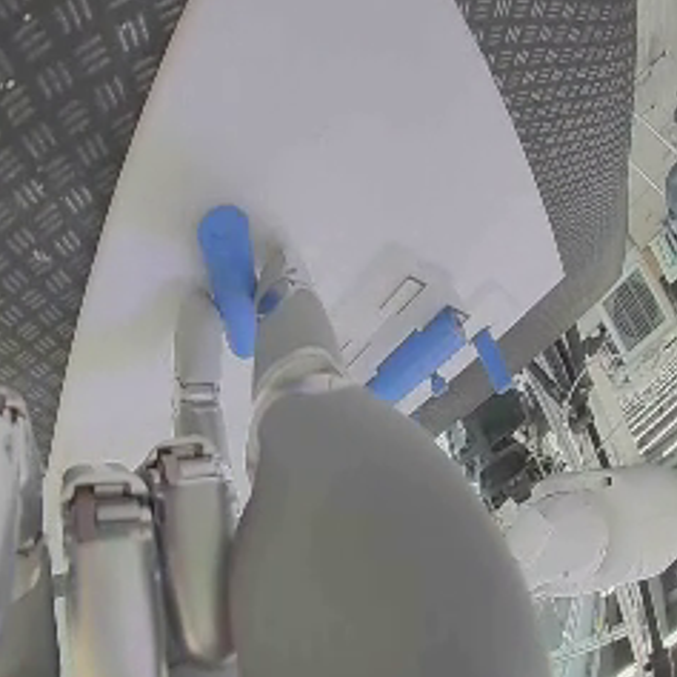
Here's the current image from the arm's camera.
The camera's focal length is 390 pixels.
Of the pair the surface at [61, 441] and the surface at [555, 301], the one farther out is the surface at [555, 301].
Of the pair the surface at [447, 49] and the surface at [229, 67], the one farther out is the surface at [447, 49].
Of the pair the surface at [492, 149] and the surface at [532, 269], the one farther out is the surface at [532, 269].
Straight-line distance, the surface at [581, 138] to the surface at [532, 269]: 11.7cm.
